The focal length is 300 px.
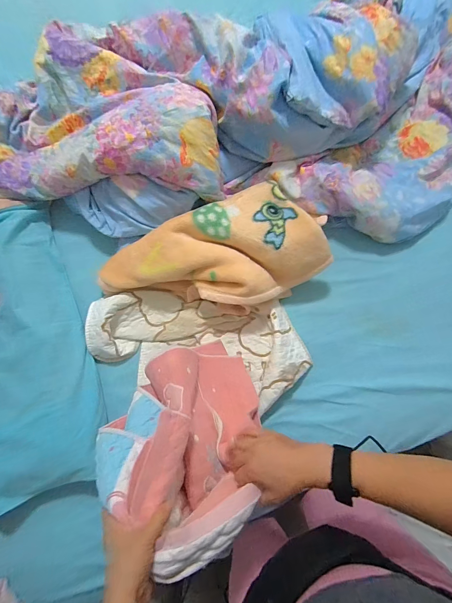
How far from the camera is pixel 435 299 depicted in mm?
806

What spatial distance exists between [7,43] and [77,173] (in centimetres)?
65.5

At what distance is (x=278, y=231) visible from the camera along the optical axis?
682 mm

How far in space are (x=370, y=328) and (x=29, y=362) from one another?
32.39 inches

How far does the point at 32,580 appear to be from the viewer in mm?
651

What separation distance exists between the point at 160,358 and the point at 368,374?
518 millimetres

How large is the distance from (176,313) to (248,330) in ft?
0.62

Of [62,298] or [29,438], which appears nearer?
[29,438]

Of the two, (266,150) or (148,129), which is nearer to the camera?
(148,129)

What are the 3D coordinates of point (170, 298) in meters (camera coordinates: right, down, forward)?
(-0.140, -0.007, 0.762)

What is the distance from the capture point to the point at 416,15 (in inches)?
31.96

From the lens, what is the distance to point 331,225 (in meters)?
0.81

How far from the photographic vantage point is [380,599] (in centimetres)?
24.2

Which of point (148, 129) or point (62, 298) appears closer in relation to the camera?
point (148, 129)

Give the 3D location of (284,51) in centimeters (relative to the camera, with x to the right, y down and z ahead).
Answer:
(13.0, -55.3, 67.0)

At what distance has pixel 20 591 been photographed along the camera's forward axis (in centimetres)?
64.0

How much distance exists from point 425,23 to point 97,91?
89.1 centimetres

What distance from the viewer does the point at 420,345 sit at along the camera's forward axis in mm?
798

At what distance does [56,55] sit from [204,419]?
0.90 metres

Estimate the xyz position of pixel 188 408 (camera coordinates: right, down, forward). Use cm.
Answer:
(-7.1, 19.9, 56.6)

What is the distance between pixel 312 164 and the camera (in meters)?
0.76
